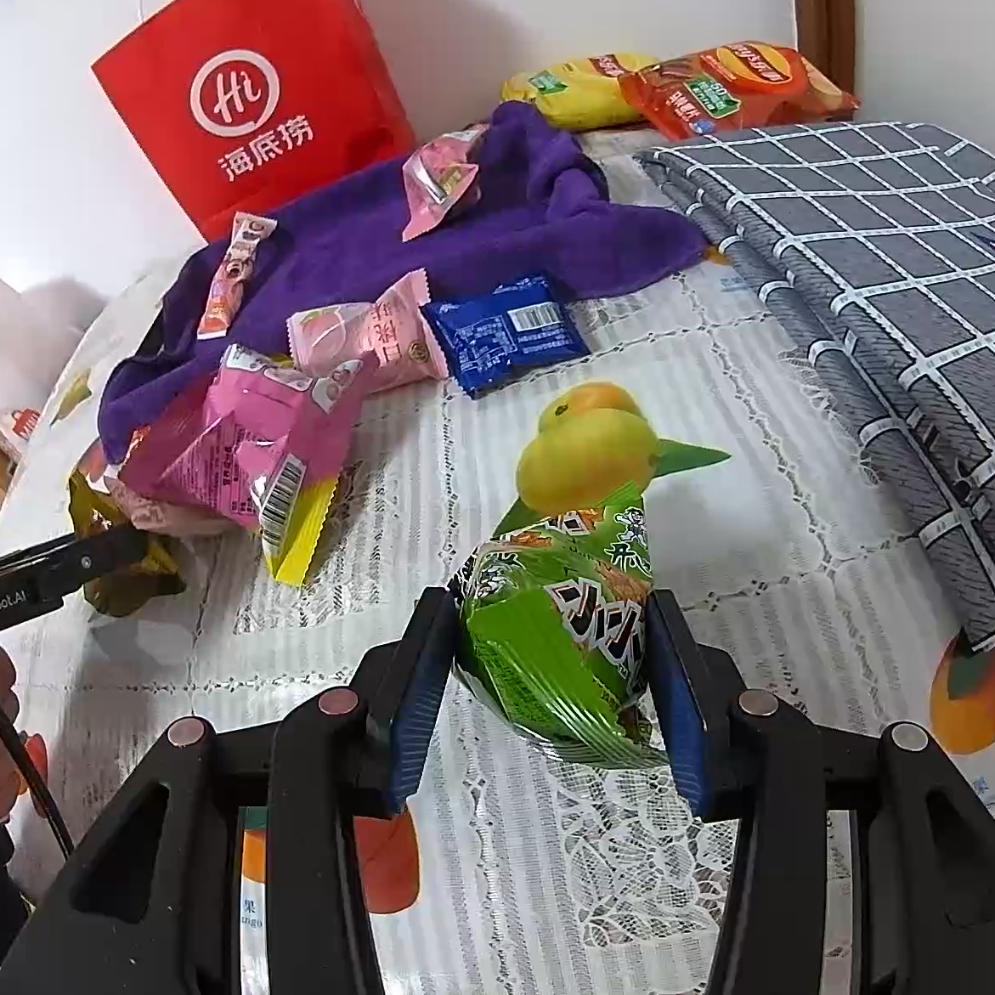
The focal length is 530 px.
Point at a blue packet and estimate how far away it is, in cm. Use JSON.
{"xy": [509, 333], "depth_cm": 21.9}
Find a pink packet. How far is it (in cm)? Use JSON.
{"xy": [369, 337], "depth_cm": 22.7}
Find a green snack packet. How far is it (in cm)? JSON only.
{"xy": [573, 630], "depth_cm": 10.6}
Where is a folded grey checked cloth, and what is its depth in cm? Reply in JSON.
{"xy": [963, 299], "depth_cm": 16.1}
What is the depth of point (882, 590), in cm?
13.9
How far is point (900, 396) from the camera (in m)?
0.156
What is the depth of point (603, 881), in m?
0.112
